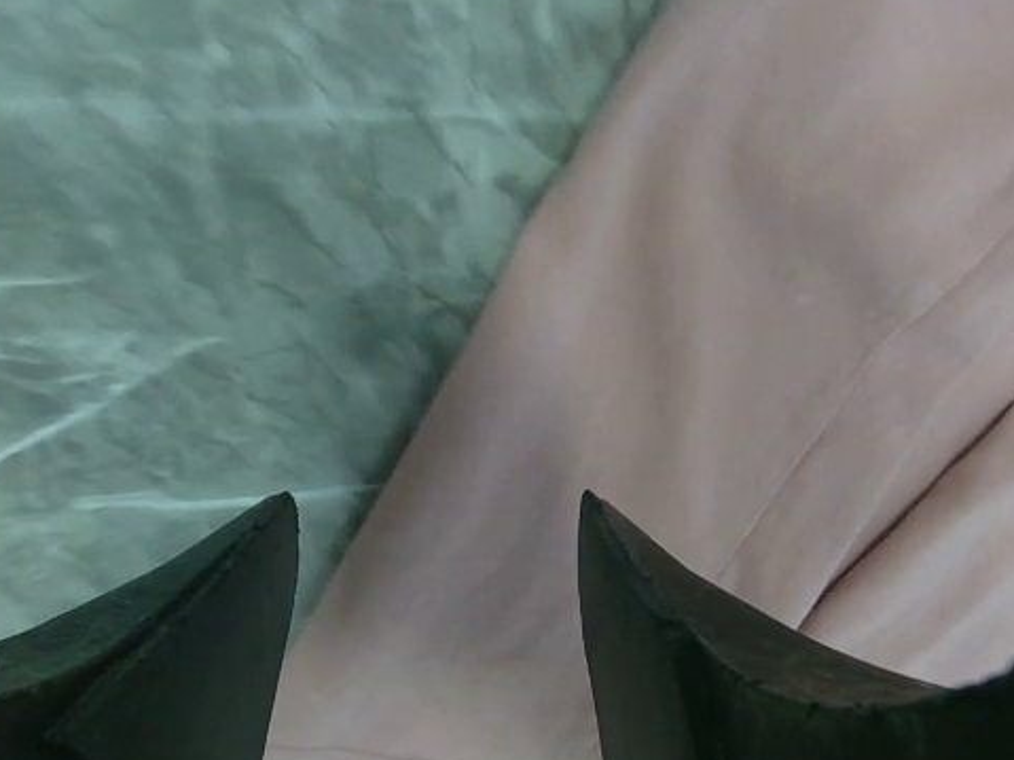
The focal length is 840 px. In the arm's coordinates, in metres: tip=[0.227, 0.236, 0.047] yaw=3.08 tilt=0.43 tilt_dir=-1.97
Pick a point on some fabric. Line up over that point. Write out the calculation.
Fabric: pixel (801, 316)
Where the gripper would land: (417, 433)
Offset right in the picture ≈ 0.083 m
Offset up in the picture ≈ 0.022 m
Picture right, in the arm's axes = (cos(yaw), sin(yaw)) = (cos(3.08), sin(3.08)) = (-0.998, 0.062)
Picture up, in the arm's axes = (-sin(yaw), cos(yaw)) = (-0.062, -0.998)
Move = offset right × picture right + offset up × picture up = 0.083 × (-0.998, 0.062) + 0.022 × (-0.062, -0.998) = (-0.084, -0.017) m
New position = tip + move = (0.227, 0.236) + (-0.084, -0.017) = (0.143, 0.219) m
Length of the move = √((-0.084)² + (-0.017)²) = 0.086 m
Already lined up (within 0.02 m)? 0.086 ≥ 0.02, so no
